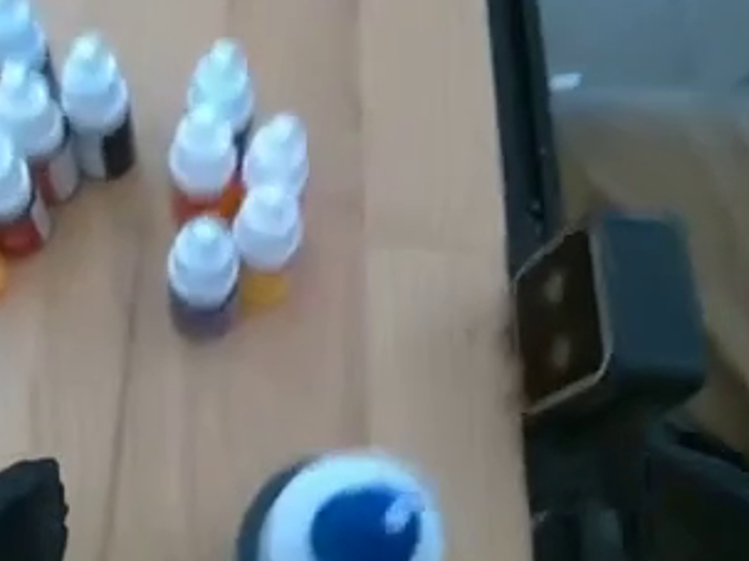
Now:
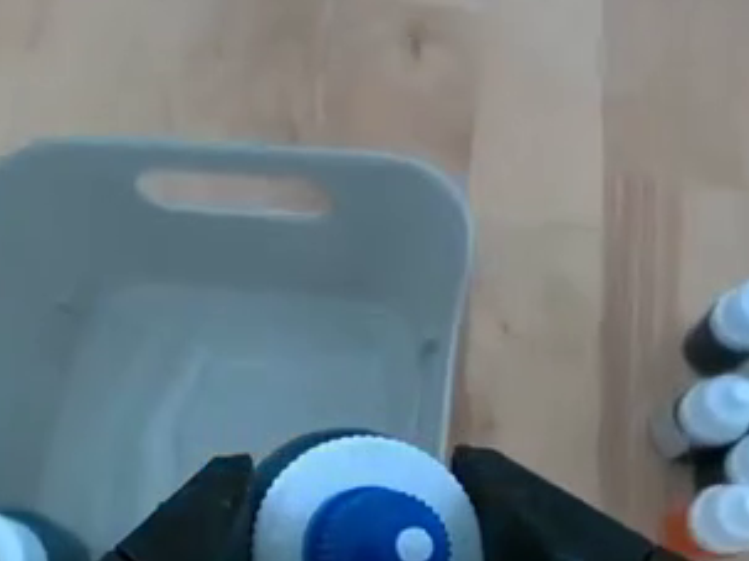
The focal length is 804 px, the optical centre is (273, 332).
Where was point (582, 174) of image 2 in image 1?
out of view
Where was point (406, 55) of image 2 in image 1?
out of view
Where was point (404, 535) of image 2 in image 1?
moved
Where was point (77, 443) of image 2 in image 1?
out of view
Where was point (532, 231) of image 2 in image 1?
out of view
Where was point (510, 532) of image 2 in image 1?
on the gripper
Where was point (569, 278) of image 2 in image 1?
out of view
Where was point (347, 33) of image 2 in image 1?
out of view
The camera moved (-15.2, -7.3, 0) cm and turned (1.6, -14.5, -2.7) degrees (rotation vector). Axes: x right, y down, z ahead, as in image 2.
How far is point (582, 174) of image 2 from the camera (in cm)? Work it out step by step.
In image 1: out of view, so can't triangulate
Depth by eye ≈ 29.5 cm
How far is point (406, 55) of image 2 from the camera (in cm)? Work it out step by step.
In image 1: out of view, so can't triangulate
Depth by eye ≈ 32.5 cm
